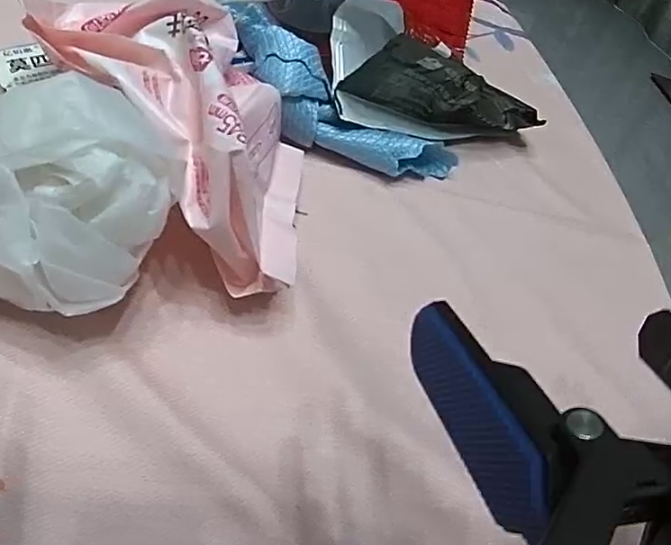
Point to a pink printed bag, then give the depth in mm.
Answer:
(214,105), 158 mm

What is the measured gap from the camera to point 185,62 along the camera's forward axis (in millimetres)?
162

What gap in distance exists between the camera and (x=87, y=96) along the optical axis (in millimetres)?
130

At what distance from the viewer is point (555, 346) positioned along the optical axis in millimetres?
232

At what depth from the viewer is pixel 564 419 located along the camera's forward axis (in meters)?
0.08

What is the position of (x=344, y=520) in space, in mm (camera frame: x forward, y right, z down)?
(160, 7, 76)

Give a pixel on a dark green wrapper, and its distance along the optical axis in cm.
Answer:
(430,92), 25.4 cm

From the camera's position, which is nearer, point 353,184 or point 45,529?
point 45,529

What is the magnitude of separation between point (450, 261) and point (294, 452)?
110 mm

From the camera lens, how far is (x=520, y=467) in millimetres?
79

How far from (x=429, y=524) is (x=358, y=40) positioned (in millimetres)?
195

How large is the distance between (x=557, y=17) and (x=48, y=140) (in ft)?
6.71

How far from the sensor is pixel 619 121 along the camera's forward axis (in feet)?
4.62

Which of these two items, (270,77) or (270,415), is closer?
(270,415)

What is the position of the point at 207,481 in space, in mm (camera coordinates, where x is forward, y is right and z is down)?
(151, -33, 62)

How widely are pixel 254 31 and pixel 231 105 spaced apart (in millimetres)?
87

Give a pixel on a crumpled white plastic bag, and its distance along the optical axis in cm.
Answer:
(52,204), 12.5 cm

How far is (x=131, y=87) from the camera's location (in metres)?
0.15

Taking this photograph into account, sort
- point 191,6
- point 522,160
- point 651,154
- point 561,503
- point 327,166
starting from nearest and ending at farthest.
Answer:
point 561,503, point 191,6, point 327,166, point 522,160, point 651,154

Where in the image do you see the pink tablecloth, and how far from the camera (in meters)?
[169, 475], 0.148 meters

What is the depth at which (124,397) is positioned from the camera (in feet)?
0.51
